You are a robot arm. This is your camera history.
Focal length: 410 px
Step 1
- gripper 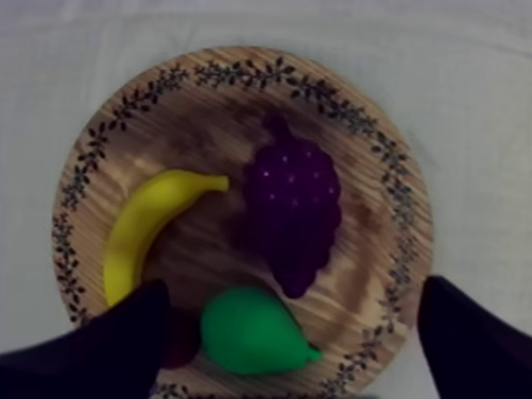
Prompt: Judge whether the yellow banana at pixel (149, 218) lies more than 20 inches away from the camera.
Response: No.

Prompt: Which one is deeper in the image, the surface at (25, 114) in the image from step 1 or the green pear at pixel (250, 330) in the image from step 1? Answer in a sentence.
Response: My answer is the surface at (25, 114) in the image from step 1.

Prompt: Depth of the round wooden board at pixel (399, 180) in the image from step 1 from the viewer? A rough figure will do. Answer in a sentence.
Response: It's 12 inches away.

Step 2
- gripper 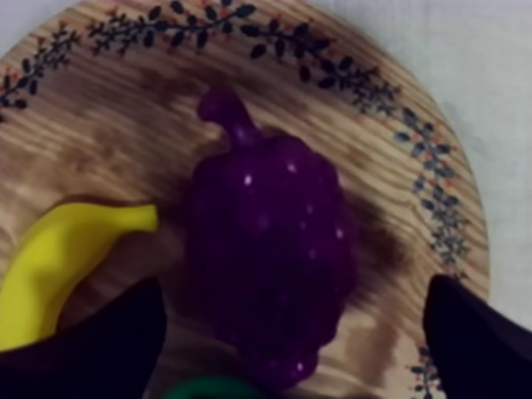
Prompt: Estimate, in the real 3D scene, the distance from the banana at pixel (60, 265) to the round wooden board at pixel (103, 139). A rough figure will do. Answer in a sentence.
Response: They're about 2 inches apart.

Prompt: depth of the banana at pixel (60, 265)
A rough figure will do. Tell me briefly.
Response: Estimated at 6 inches.

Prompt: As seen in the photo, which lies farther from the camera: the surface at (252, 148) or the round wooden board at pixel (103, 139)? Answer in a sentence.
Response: The round wooden board at pixel (103, 139) is further.

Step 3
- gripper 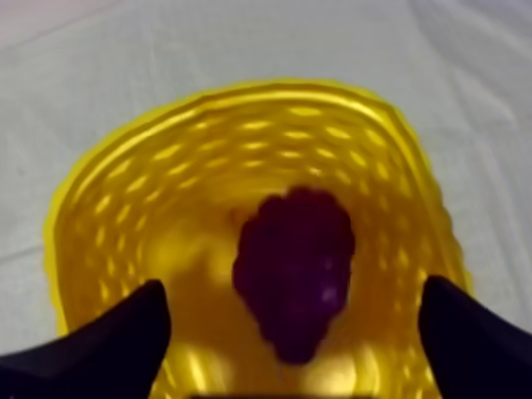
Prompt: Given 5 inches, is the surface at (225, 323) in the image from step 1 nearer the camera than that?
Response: No.

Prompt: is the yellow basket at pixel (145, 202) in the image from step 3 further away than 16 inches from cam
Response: No.

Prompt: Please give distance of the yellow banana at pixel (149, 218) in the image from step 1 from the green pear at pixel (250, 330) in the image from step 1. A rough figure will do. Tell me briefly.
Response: 4 inches or so.

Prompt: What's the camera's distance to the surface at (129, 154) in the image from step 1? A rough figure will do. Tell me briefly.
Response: Maybe 12 inches.

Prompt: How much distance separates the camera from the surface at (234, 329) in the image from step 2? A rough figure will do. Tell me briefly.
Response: Close to 6 inches.

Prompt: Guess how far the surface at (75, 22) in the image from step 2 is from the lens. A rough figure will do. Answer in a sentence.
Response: The surface at (75, 22) in the image from step 2 sits about 6 inches away.

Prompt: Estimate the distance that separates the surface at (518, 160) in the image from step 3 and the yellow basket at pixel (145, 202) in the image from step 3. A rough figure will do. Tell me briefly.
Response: Somewhere around 11 inches.

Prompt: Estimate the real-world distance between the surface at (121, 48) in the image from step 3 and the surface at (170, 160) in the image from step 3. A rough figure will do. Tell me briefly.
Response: Around 6 inches.

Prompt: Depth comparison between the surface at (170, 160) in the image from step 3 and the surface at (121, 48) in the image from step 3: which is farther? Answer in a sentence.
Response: The surface at (121, 48) in the image from step 3 sits farther back.

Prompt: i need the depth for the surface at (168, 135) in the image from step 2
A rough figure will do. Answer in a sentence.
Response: I'd say 7 inches.

